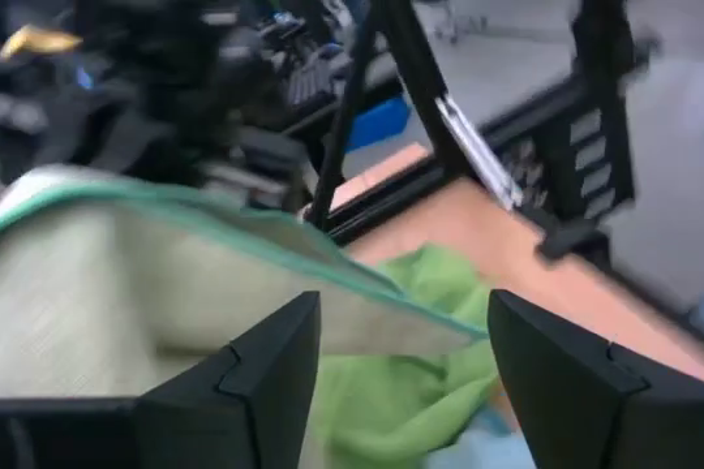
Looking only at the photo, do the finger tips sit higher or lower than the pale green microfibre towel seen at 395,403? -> higher
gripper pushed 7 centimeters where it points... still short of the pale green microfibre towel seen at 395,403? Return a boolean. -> true
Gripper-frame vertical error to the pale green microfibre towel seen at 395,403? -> down: 16.0 centimeters
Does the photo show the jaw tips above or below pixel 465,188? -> below
